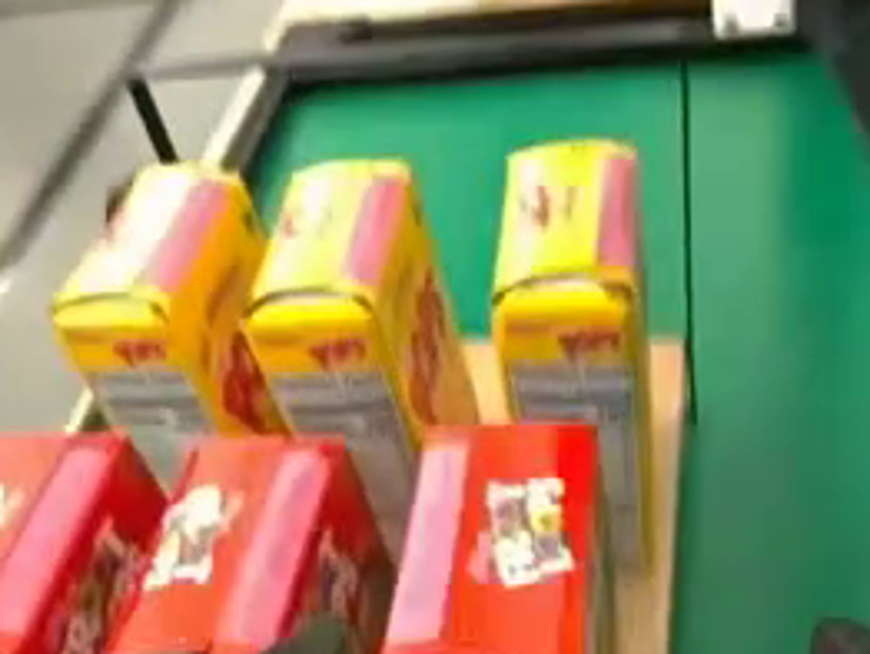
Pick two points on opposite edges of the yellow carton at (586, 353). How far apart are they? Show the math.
Real size ≈ 4.1 cm
Edges: (501, 358), (647, 351)
Size in the image = √((647 − 501)² + (358 − 351)²) = 146 px
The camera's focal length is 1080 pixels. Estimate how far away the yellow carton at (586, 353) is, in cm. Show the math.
Depth = focal length × real size ÷ size in the image = 1080 × 4.1 ÷ 146 = 30.3 cm
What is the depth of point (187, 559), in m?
0.242
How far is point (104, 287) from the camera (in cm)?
31.7
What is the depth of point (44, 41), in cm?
295.4
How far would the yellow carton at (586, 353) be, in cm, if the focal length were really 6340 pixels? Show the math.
Depth = focal length × real size ÷ size in the image = 6340 × 4.1 ÷ 146 = 178.0 cm
